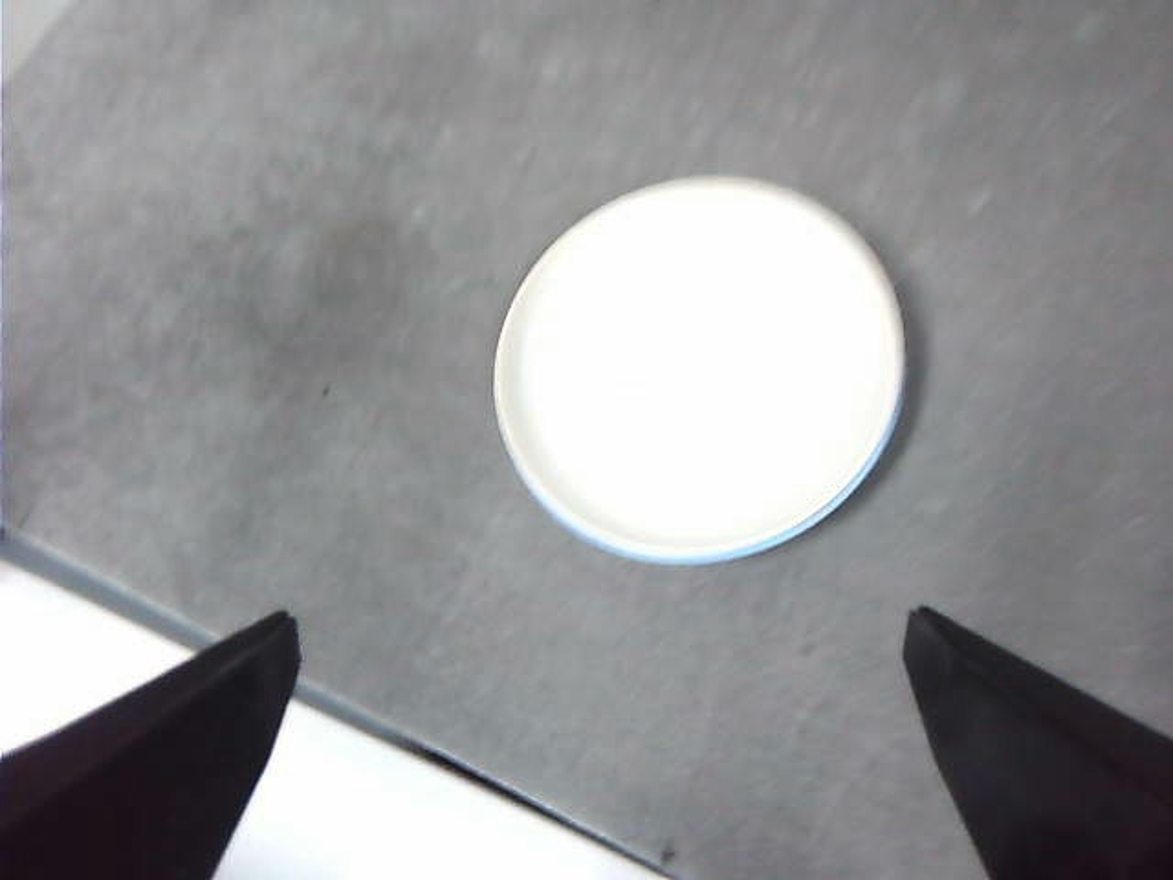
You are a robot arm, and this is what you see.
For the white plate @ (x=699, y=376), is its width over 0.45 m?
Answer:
no
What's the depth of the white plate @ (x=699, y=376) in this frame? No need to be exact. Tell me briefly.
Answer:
About 0.44 m from the camera.
